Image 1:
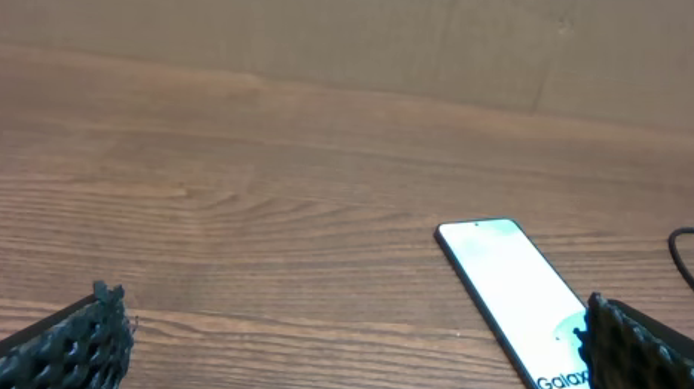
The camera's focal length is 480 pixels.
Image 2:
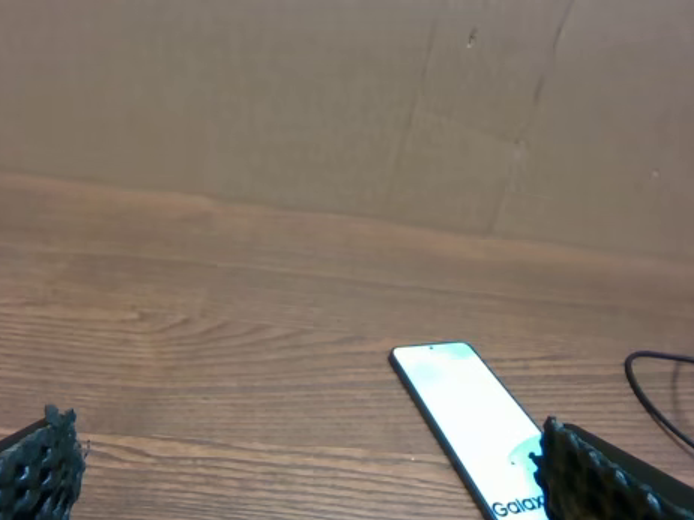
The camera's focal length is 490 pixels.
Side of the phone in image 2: right.
